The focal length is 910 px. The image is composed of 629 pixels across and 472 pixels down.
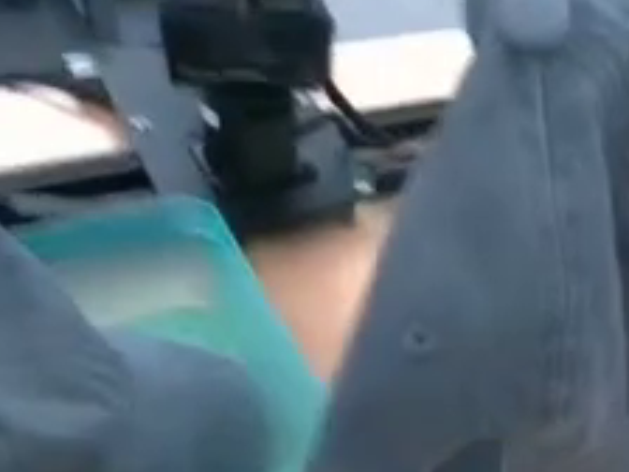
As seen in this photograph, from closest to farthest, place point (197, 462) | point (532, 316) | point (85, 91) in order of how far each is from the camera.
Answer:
point (532, 316), point (197, 462), point (85, 91)

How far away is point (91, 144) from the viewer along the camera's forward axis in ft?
2.134

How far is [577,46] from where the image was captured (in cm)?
18.5

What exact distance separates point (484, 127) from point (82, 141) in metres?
0.507

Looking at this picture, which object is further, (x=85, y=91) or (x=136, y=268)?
(x=85, y=91)

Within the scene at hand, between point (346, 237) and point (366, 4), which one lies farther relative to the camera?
point (366, 4)

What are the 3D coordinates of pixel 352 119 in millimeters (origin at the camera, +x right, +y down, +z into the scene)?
(28, -77, 636)

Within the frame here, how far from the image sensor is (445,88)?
0.721 meters

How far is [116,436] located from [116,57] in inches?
14.54

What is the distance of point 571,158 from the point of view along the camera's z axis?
6.93 inches

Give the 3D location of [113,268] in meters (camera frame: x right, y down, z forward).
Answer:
(-0.102, 0.019, 0.527)

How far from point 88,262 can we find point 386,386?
0.370m

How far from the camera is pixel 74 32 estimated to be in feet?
7.123

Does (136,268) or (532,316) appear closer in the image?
(532,316)

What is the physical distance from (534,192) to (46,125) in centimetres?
53.9

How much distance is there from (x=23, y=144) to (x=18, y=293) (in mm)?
274

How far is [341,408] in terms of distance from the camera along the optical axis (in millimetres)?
177

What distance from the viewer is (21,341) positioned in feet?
1.235

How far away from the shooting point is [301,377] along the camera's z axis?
422 mm

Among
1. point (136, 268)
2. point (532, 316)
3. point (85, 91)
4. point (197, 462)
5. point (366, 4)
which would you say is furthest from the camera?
point (366, 4)

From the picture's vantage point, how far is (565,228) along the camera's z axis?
17.2cm

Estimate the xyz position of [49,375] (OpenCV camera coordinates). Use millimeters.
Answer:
(-97, 53, 374)

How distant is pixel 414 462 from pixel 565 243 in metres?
0.052
